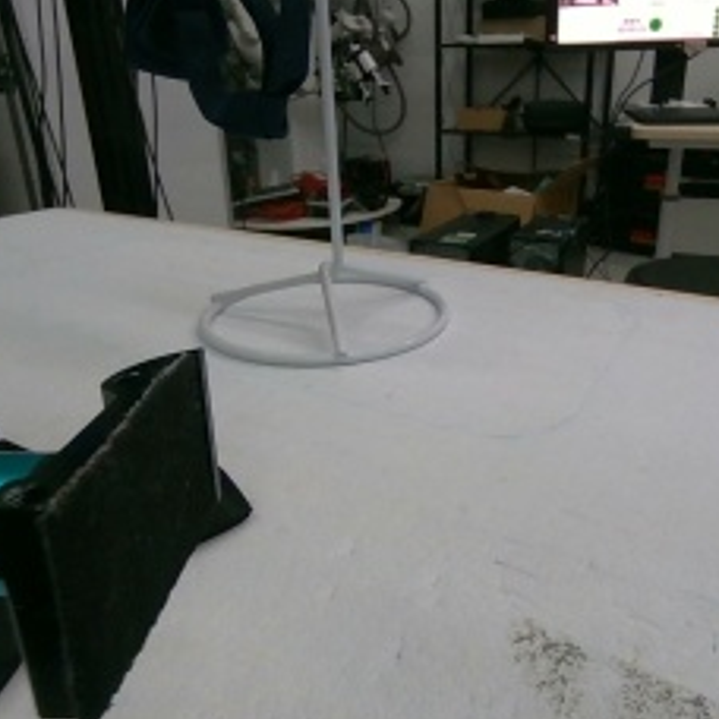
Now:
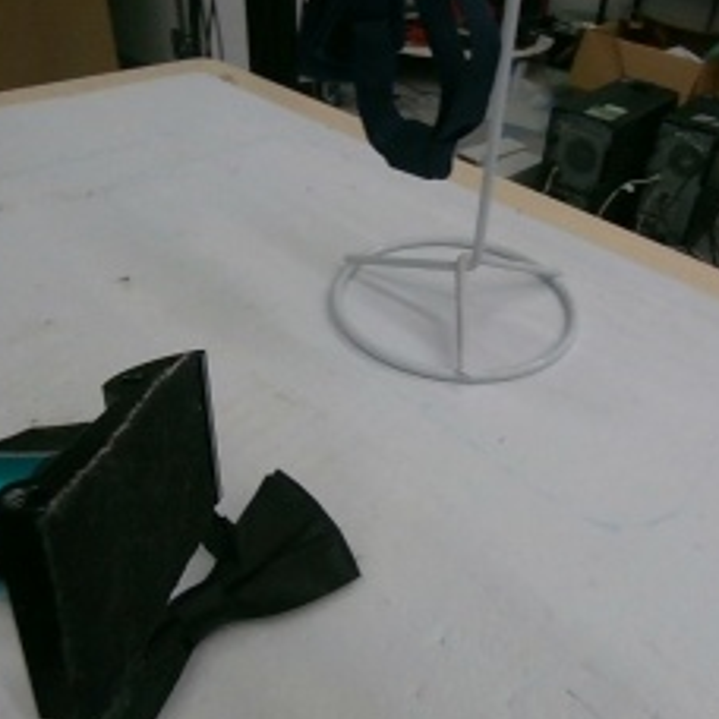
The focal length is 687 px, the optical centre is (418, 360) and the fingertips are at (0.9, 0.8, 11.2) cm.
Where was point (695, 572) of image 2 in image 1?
[603, 454]
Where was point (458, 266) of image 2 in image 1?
[323, 277]
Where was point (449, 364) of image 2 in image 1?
[327, 354]
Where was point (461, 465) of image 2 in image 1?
[351, 419]
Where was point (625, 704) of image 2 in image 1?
[558, 560]
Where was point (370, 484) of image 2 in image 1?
[257, 447]
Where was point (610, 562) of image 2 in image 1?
[517, 462]
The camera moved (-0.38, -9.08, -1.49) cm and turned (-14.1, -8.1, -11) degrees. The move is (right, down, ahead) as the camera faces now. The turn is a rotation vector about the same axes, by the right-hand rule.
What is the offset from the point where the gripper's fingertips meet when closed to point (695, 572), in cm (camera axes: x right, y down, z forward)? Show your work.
Same point in image 1: (603, 454)
Lens distortion: small
Corrected for the turn = (603, 454) rotated by (14.1, 8.1, 11) degrees = (703, 330)
Parallax in y = 330 - 572 = -242 px
Pixels from centre = 330 - 360 = -30 px
Depth = (focal length * move down - pixels from centre * move ahead) / parallax = (687 * (-9.08) - (-30) * (-1.49)) / (-242) = (-6237.96 - 44.7) / (-242) = -6282.66 / (-242) = 26.0 cm
Right of the camera = (x - centre x) * depth / focal length = (695 - 418) * 26.0 / 687 = 10.5 cm
Down from the camera = (y - centre y) * depth / focal length = (572 - 360) * 26.0 / 687 = 8.0 cm
Offset = (right, down, depth) - fingertips = (10.5, 8.0, 26.0) - (0.9, 0.8, 11.2) = (9.6, 7.2, 14.8) cm
If I closed now, would that point be between the fingertips? no
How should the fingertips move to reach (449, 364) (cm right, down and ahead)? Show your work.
Same point in image 1: (327, 354)
Lens distortion: small
Corrected for the turn = (327, 354) rotated by (14.1, 8.1, 11) degrees = (443, 174)
Parallax in y = 174 - 364 = -190 px
Pixels from centre = 174 - 360 = -186 px
Depth = (focal length * move down - pixels from centre * move ahead) / parallax = (687 * (-9.08) - (-186) * (-1.49)) / (-190) = (-6237.96 - 277.14) / (-190) = -6515.1 / (-190) = 34.3 cm
Right of the camera = (x - centre x) * depth / focal length = (449 - 418) * 34.3 / 687 = 1.5 cm
Down from the camera = (y - centre y) * depth / focal length = (364 - 360) * 34.3 / 687 = 0.2 cm
Offset = (right, down, depth) - fingertips = (1.5, 0.2, 34.3) - (0.9, 0.8, 11.2) = (0.6, -0.6, 23.1) cm
If I closed now, would that point be between the fingertips? no
